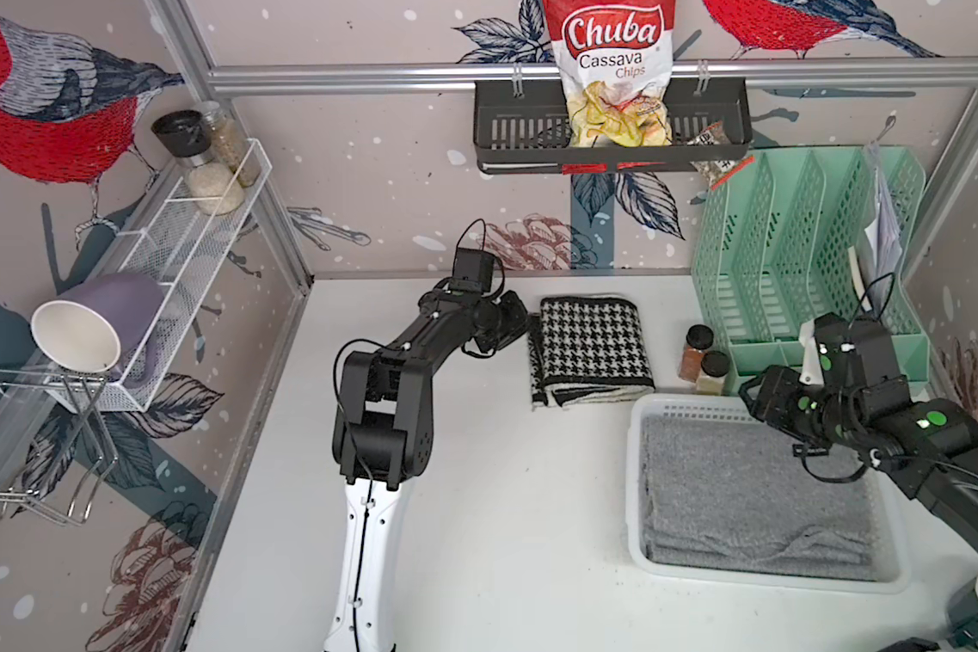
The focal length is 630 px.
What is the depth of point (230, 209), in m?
0.87
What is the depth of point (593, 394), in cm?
102.8
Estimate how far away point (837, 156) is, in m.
1.06
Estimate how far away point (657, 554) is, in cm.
79.8
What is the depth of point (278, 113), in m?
1.02
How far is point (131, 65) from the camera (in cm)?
82.2
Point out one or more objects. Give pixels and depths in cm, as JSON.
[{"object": "white plastic basket", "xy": [638, 538], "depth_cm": 80.5}, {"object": "purple cup", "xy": [93, 327], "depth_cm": 61.9}, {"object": "glass jar on shelf", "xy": [227, 138], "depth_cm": 86.2}, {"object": "wire cup holder", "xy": [36, 440], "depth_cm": 68.0}, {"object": "Chuba cassava chips bag", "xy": [616, 87], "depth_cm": 86.6}, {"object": "black lid spice jar", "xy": [215, 188], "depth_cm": 84.5}]
